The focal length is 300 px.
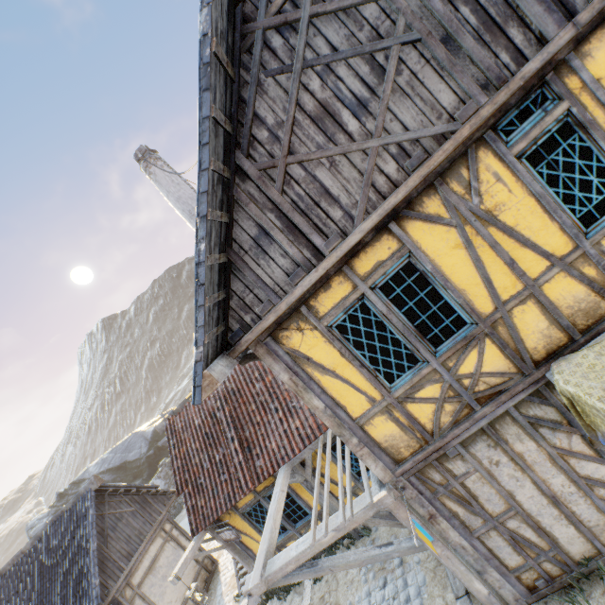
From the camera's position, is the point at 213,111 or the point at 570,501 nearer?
the point at 213,111

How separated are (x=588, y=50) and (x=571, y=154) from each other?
1041 mm

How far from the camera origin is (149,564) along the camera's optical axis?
10.8 meters

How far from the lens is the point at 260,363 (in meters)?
9.41

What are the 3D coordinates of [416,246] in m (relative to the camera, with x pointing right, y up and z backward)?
(1.44, 0.71, -3.81)

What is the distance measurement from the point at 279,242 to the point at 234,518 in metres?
8.78

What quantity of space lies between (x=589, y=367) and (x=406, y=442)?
2373 millimetres

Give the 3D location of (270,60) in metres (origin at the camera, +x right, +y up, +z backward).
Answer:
(-0.36, 2.71, -3.40)

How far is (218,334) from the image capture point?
12.8 feet

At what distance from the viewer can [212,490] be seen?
28.7ft

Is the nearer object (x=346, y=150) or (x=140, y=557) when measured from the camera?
(x=346, y=150)

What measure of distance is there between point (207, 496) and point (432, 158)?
32.5 feet

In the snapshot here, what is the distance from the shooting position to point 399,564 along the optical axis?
6707mm

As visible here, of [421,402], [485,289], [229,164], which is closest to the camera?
[229,164]

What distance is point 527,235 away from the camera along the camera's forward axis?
3.68 m

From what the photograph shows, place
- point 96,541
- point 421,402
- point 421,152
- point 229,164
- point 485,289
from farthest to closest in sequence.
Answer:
point 96,541, point 421,402, point 485,289, point 229,164, point 421,152

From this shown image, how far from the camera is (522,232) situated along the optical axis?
3676mm

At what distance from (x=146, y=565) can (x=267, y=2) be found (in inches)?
609

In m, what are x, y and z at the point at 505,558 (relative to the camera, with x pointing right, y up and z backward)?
(3.08, -3.89, -4.60)

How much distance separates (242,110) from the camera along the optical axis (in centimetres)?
353

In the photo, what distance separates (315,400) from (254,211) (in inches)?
109

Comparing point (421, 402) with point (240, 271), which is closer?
point (240, 271)

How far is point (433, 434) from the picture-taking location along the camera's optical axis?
431cm
